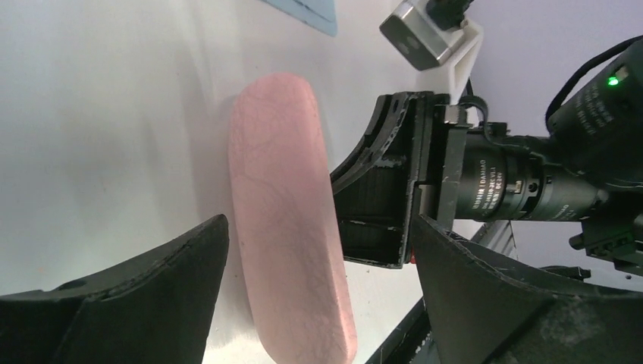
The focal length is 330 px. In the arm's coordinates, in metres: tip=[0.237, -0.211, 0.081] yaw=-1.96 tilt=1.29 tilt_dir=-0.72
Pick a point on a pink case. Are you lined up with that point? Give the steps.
Pink case: at (282, 192)
Going straight down, the gripper lands at: (224, 235)
Error right in the image ≈ -0.007 m (measured parallel to the ground, though from here the point appears right of the landing spot)
Error up in the image ≈ 0.015 m
Image right, in the arm's axes = (cos(yaw), sin(yaw)) = (cos(-1.96), sin(-1.96)) = (-0.379, -0.925)
Image up, in the arm's axes = (-sin(yaw), cos(yaw)) = (0.925, -0.379)
Move = error right · image right + error up · image up = -0.007 · (-0.379, -0.925) + 0.015 · (0.925, -0.379) = (0.017, 0.001) m
Target = tip + move = (0.237, -0.211) + (0.017, 0.001) = (0.254, -0.210) m
Distance to move = √(0.017² + 0.001²) = 0.017 m
Lined up (within 0.02 m)? 0.017 < 0.02, so yes
